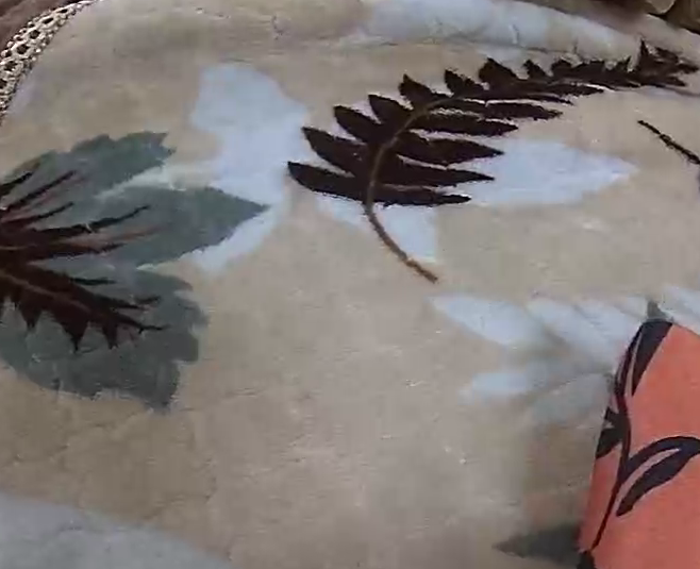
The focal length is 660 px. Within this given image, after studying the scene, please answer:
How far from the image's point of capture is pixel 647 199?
9.80 inches

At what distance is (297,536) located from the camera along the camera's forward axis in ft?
0.509

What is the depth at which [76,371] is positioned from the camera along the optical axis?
0.585 feet

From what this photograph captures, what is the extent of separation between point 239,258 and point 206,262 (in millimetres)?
11

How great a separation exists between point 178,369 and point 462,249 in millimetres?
102

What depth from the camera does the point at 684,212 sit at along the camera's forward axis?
250 millimetres

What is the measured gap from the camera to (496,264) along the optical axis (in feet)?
0.716

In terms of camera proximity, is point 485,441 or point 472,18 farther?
point 472,18

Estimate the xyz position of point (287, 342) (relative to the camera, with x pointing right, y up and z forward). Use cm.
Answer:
(-1.8, -1.7, 19.2)

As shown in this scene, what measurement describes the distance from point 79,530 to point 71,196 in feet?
0.402

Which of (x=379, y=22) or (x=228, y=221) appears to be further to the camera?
(x=379, y=22)

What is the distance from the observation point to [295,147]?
24.1 centimetres

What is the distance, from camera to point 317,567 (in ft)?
0.493

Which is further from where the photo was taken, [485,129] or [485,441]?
[485,129]

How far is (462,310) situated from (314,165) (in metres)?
0.078

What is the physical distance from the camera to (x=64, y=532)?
0.148 metres

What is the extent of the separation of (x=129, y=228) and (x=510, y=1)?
7.39 inches

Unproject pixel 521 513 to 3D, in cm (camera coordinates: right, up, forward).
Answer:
(4.6, -6.1, 16.4)

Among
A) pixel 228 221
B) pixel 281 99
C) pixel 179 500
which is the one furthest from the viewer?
pixel 281 99

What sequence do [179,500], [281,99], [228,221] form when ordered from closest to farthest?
[179,500] → [228,221] → [281,99]

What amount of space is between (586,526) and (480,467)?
35 millimetres

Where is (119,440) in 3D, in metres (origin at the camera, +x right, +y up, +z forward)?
(-0.063, -0.040, 0.167)

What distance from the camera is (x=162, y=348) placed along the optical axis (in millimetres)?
186
